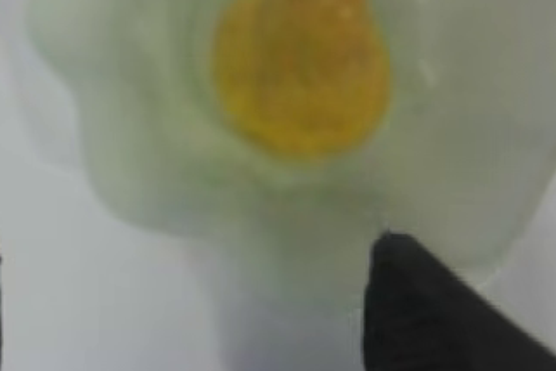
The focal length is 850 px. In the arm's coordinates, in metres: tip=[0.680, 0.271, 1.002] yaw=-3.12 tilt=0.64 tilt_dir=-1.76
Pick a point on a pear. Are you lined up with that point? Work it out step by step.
Pear: pixel (300, 61)
Where the gripper would land if lowered straight down: (87, 294)
Gap right in the image ≈ 0.067 m
Gap up in the image ≈ 0.080 m
Image right, in the arm's axes = (cos(yaw), sin(yaw)) = (cos(-3.12), sin(-3.12)) = (-1.000, -0.022)
Image up, in the arm's axes = (-sin(yaw), cos(yaw)) = (0.022, -1.000)
Move = gap right × image right + gap up × image up = 0.067 × (-1.000, -0.022) + 0.080 × (0.022, -1.000) = (-0.065, -0.081) m
Target = tip + move = (0.680, 0.271) + (-0.065, -0.081) = (0.615, 0.190) m
Length of the move = √((-0.065)² + (-0.081)²) = 0.104 m
Lined up (within 0.02 m)? 0.104 ≥ 0.02, so no
